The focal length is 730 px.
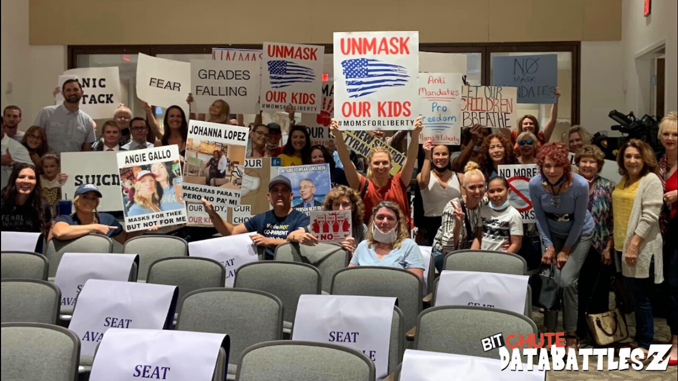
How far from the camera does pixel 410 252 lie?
4652 millimetres

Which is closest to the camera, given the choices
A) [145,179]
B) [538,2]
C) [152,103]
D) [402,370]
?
[402,370]

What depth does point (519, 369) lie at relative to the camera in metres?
2.66

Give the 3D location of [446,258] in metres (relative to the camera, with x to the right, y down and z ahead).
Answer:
(0.70, 0.44, 4.73)

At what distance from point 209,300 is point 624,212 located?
327 centimetres

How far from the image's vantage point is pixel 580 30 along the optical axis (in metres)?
10.4

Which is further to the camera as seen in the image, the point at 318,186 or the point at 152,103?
the point at 152,103

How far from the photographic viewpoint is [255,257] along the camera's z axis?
511cm

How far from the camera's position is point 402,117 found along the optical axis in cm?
580

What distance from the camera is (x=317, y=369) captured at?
2.74m

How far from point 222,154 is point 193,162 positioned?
0.80 ft

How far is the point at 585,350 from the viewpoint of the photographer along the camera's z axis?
5.42 m

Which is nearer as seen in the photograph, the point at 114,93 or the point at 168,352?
the point at 168,352

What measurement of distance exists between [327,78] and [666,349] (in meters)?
6.63

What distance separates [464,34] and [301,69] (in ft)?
12.8

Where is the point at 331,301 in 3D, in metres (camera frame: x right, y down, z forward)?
(-0.04, 0.52, 3.42)

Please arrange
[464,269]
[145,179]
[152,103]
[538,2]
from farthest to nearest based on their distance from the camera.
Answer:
1. [538,2]
2. [152,103]
3. [145,179]
4. [464,269]

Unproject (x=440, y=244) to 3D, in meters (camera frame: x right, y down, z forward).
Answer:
(0.76, 0.40, 5.45)

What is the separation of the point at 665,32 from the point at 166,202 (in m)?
5.49

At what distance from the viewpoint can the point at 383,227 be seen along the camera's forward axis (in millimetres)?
4734

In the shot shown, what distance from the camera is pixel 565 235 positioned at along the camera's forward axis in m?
5.35

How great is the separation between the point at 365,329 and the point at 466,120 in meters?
4.42

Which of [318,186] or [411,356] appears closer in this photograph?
[411,356]
